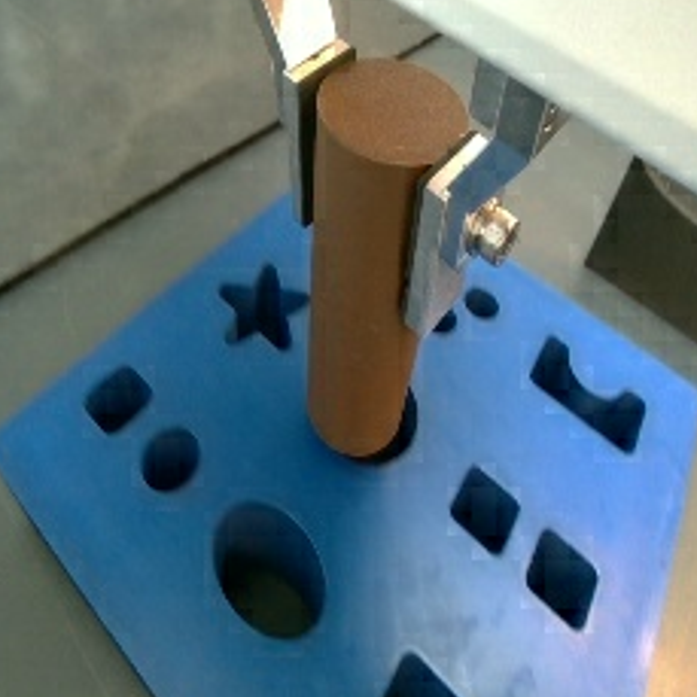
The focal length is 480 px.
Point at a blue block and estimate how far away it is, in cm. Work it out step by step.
Pixel: (646, 515)
Opposite edges: (15, 418), (670, 556)
Span in pixels = sqrt((670 - 15)**2 + (556 - 418)**2) = 669 px
Actual span ~ 26.5 cm
Distance from the camera = focal length * actual span / span in pixels = 480 * 26.5 / 669 = 19.0 cm
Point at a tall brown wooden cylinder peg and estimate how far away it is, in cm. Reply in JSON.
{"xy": [378, 257], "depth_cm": 13.1}
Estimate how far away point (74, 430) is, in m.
0.190
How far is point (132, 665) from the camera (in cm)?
15.1
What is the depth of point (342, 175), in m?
0.121
